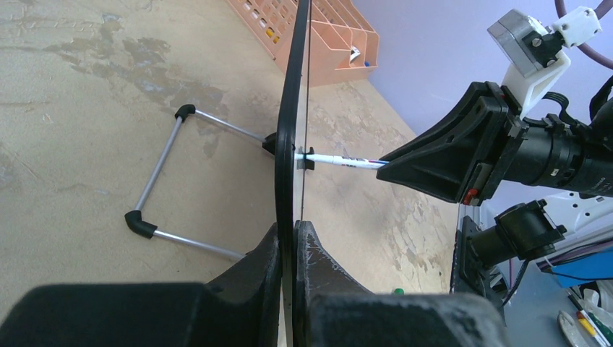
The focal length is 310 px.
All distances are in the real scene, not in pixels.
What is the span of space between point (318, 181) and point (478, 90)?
0.220m

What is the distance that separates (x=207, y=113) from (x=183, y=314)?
0.350 m

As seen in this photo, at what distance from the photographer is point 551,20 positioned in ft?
2.018

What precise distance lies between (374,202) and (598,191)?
0.868 feet

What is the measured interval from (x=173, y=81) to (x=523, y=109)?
0.343m

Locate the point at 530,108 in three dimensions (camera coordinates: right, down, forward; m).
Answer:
(0.169, -0.052, 0.237)

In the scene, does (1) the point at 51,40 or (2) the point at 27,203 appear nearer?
(2) the point at 27,203

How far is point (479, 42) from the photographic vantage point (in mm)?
685

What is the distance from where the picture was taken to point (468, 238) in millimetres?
594

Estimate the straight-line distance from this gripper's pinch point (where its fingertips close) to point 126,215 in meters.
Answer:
0.160

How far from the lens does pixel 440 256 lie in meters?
0.519

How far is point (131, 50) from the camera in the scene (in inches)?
13.17

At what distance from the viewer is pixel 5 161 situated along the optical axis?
0.683ft

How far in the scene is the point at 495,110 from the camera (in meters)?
0.239

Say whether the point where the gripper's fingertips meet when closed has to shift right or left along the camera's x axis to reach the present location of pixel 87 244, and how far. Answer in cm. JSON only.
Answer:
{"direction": "left", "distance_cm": 14.6}

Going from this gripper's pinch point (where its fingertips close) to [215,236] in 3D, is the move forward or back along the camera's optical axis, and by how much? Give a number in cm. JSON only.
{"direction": "forward", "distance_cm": 12.9}

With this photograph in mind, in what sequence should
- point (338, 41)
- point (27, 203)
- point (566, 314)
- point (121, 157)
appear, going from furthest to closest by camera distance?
point (566, 314)
point (338, 41)
point (121, 157)
point (27, 203)

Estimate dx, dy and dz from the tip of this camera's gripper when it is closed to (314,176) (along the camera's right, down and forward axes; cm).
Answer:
(1.2, -2.6, 27.2)

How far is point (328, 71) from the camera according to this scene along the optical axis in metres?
0.549

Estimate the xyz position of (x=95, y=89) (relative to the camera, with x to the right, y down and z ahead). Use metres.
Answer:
(-0.197, -0.080, 0.281)

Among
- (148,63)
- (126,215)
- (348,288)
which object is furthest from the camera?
(148,63)

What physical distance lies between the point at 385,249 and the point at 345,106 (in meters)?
0.299

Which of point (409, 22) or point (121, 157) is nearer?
point (121, 157)

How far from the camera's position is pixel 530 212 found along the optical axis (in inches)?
19.77

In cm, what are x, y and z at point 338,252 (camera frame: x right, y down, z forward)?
(3.3, 9.0, 36.9)

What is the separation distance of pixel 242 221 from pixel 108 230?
114 millimetres

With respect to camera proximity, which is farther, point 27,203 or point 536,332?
point 536,332
